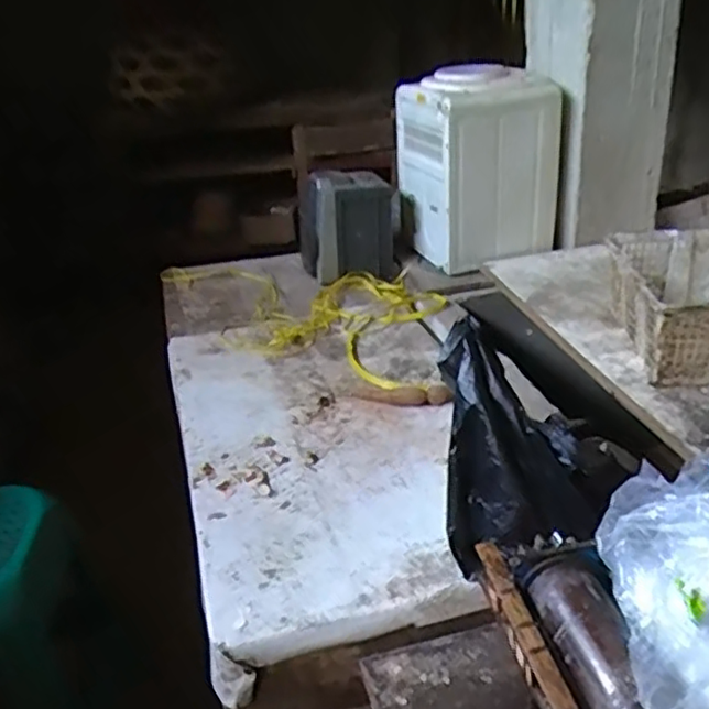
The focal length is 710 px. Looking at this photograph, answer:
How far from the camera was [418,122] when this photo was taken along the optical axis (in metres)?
1.77

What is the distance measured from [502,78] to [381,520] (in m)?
1.15

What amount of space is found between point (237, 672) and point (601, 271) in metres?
1.24

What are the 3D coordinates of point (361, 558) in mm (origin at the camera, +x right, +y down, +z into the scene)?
(10, 273, 954)

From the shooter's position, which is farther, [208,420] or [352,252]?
[352,252]

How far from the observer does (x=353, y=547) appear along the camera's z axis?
3.194 ft

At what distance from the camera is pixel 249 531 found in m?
1.02

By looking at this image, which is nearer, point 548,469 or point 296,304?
point 548,469

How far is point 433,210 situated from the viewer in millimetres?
1757

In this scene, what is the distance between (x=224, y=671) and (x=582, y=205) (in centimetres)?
136.4

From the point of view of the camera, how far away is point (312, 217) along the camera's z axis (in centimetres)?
177.9

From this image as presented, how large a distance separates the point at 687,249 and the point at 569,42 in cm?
58.6

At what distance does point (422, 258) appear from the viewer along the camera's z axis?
178.9cm

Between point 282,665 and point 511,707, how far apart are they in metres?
0.29

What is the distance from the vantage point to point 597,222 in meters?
1.78

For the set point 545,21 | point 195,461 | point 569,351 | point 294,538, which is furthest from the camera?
point 545,21

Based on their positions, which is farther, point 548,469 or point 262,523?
point 262,523

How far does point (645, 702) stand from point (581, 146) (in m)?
1.46

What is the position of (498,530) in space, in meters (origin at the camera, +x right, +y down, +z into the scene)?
(0.176, 0.215, 0.873)

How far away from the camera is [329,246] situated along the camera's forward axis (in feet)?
5.83

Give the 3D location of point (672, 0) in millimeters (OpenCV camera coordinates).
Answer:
(710, -792, 1595)

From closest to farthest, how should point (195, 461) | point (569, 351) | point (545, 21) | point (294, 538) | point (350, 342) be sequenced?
point (294, 538)
point (195, 461)
point (569, 351)
point (350, 342)
point (545, 21)

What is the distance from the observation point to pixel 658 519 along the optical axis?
0.53 meters
